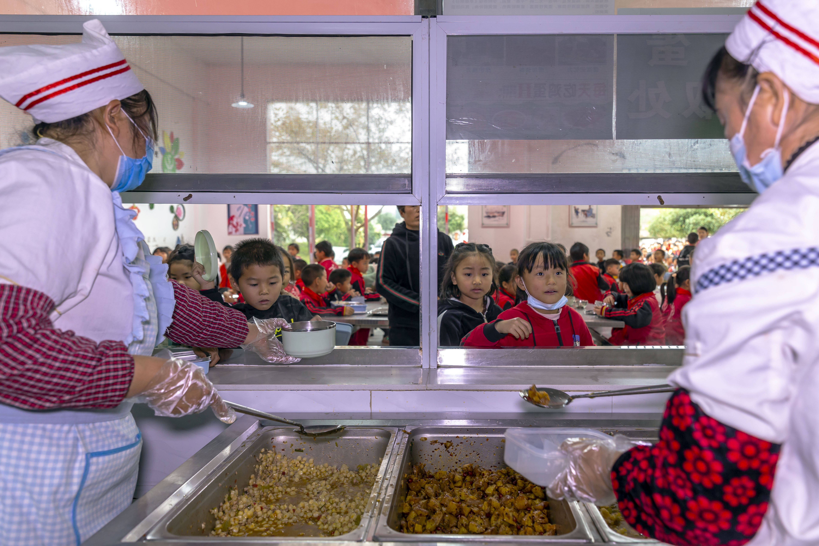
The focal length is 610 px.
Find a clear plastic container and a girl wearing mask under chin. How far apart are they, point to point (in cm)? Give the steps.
Clear plastic container: pixel (541, 450), depth: about 87.6 cm
Girl wearing mask under chin: pixel (536, 307), depth: about 176.7 cm
Difference in the image plane: about 23.6 cm
Depth difference = 176.7 - 87.6 = 89.1 cm
Total distance = sqrt(difference in the image plane^2 + depth difference^2) = sqrt(23.6^2 + 89.1^2) = 92.2 cm
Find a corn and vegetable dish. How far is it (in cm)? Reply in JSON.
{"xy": [296, 499], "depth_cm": 114.7}
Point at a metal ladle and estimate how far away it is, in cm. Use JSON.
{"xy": [566, 398], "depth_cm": 119.1}
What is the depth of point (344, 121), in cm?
141.5
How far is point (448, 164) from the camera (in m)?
1.419
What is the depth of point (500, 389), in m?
1.304
